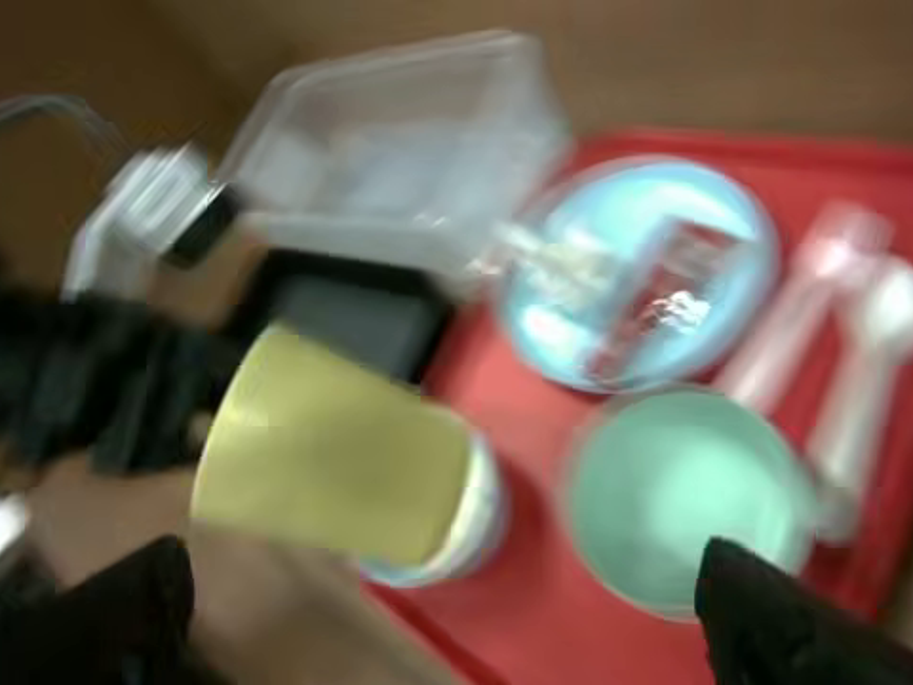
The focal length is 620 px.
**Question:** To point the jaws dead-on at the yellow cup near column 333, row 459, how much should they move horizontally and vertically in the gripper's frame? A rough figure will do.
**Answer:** 4 centimeters left; 6 centimeters down

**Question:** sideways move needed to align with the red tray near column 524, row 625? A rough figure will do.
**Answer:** 5 centimeters right

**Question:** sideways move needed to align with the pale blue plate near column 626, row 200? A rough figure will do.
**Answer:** 14 centimeters right

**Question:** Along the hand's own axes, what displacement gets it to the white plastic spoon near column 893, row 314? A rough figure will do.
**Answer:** 25 centimeters right; 6 centimeters down; 24 centimeters forward

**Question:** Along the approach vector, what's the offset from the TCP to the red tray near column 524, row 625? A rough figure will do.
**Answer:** 20 centimeters

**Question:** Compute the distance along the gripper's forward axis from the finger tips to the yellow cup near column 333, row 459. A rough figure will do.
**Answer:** 11 centimeters

